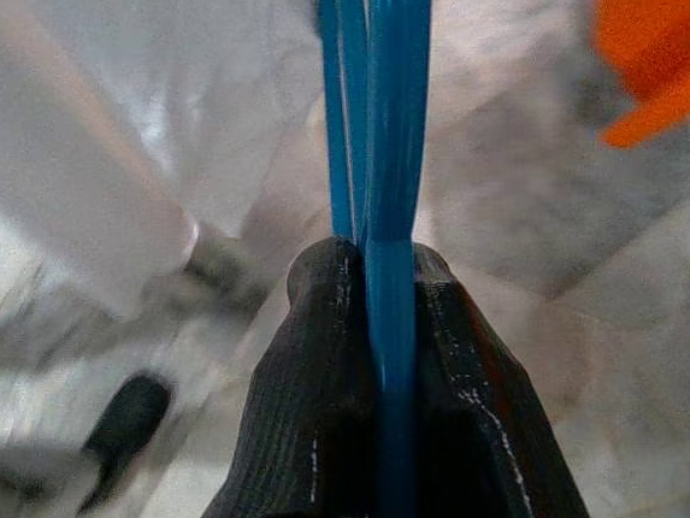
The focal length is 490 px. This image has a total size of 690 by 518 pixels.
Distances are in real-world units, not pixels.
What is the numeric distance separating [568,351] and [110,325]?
2.087ft

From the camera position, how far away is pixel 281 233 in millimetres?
668

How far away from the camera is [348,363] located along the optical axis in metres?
0.06

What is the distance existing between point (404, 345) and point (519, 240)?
0.71 meters

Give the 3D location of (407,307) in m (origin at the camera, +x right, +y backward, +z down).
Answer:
(0.008, -0.066, 0.007)

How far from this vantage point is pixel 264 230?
2.182 ft

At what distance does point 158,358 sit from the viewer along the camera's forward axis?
2.072 ft

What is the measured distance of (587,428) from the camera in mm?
699

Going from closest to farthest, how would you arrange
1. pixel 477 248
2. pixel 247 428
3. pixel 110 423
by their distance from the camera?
1. pixel 247 428
2. pixel 110 423
3. pixel 477 248

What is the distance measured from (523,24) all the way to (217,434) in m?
0.81

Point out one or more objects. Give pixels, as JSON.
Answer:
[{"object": "blurred blue hanger", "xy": [390, 148]}]

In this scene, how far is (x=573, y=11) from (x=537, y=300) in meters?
0.52

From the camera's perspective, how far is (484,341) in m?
0.07

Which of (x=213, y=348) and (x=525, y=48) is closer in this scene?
(x=213, y=348)

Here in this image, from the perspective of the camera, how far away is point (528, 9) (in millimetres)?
839

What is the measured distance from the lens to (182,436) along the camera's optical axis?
62.1 centimetres

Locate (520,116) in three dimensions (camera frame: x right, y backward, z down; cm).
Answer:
(28.6, -79.8, -23.2)

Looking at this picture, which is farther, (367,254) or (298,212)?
(298,212)
